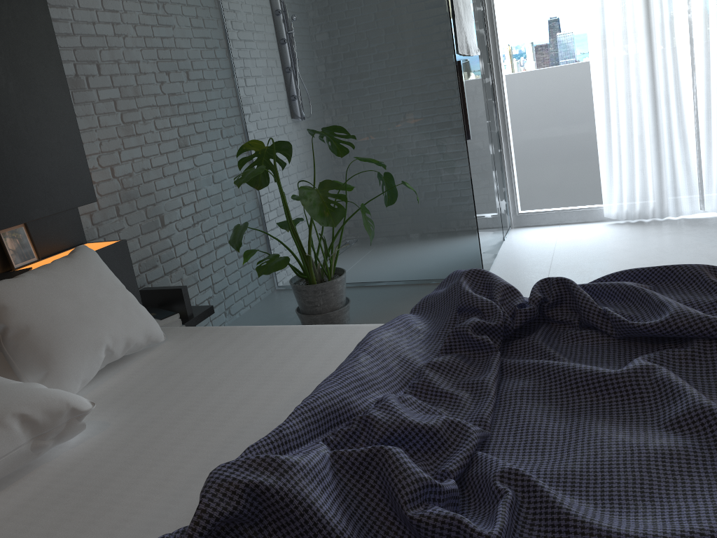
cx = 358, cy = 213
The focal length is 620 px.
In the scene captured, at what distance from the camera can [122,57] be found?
9.82 ft

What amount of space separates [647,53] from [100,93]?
3.34 meters

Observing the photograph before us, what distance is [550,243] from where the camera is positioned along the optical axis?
4.14 metres

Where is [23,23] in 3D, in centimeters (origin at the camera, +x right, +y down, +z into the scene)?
(-123, -70, 227)

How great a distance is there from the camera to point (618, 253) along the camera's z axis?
12.2 feet

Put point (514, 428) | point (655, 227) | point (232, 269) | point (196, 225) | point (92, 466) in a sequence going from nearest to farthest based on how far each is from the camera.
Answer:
point (514, 428) → point (92, 466) → point (196, 225) → point (232, 269) → point (655, 227)

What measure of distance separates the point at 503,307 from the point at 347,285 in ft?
7.95

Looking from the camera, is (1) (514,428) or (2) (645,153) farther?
(2) (645,153)

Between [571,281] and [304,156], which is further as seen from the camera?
[304,156]

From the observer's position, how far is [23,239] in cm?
231

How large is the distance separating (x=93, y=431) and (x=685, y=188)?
3902 millimetres

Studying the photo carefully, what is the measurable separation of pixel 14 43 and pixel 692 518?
242 centimetres

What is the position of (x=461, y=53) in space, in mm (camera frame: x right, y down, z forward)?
(583, -905, 3494)

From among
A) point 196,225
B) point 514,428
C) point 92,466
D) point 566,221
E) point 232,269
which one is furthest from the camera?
point 566,221

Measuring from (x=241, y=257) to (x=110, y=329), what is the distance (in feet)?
5.98

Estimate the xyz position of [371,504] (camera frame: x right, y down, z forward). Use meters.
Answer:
(0.02, 0.47, 0.99)

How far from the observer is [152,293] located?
115 inches

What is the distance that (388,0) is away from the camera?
3.44 m

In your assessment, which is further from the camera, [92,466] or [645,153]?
[645,153]

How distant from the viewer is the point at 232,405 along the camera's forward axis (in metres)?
1.66

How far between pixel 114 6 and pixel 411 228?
6.51 feet

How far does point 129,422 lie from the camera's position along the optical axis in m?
1.66

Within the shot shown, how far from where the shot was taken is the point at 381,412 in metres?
1.17
